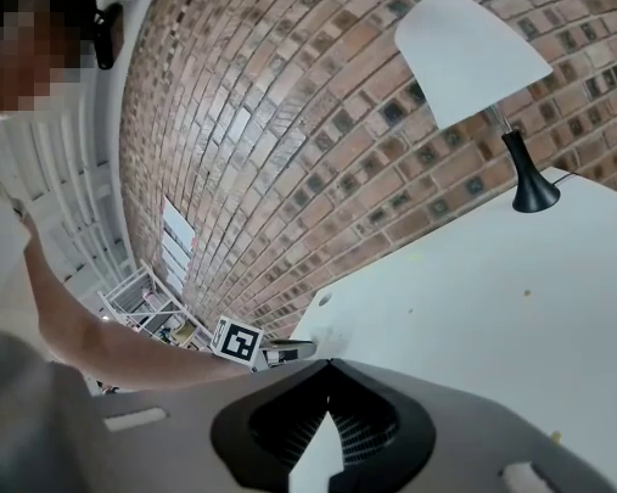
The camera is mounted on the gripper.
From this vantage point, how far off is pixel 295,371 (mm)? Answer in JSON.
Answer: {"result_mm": 80}
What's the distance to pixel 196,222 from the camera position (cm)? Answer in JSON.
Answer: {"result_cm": 88.2}
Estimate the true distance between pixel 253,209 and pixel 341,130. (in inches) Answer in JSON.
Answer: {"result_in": 15.7}
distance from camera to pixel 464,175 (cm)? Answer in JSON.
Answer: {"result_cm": 32.4}
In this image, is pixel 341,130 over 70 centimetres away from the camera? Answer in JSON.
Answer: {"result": false}
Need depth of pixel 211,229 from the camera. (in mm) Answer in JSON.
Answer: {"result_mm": 851}
